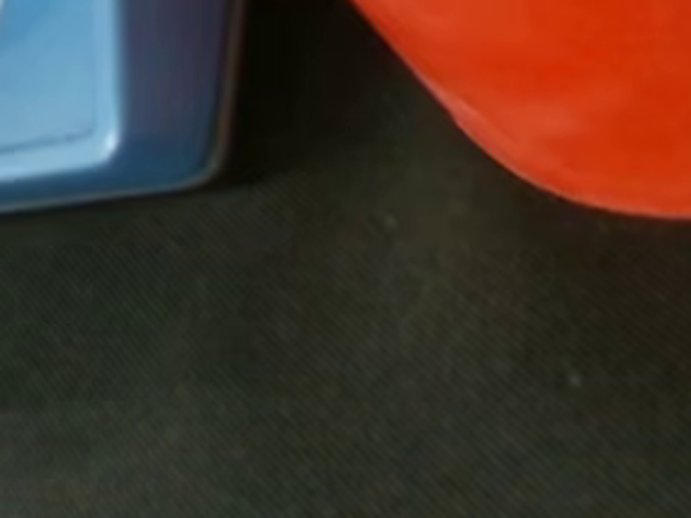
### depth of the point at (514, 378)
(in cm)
I'd estimate 14.3 cm.

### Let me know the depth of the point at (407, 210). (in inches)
Maybe 6.3 in.

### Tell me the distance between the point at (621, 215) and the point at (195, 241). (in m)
approx 0.054 m

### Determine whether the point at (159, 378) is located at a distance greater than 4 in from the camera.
yes

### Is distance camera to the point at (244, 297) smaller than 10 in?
yes

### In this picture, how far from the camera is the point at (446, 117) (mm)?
About 164 mm from the camera.

